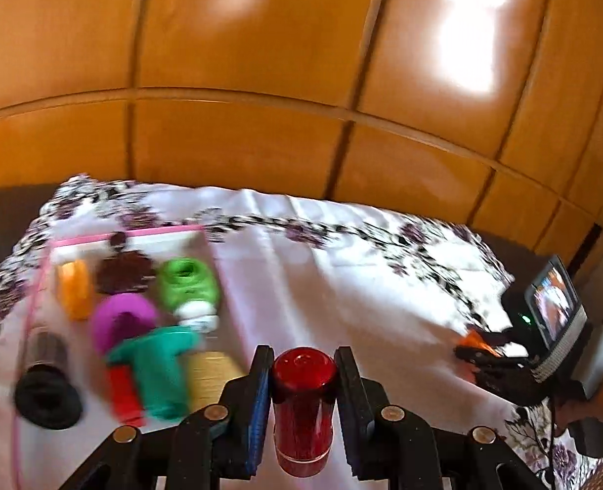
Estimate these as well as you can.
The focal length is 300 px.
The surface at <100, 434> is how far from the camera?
approximately 14.9 cm
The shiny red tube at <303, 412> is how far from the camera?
approximately 9.5 cm
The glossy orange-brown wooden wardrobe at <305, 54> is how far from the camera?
approximately 42.7 cm
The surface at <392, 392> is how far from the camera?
approximately 24.6 cm
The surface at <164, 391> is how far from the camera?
approximately 16.6 cm
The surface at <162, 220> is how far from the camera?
approximately 38.2 cm
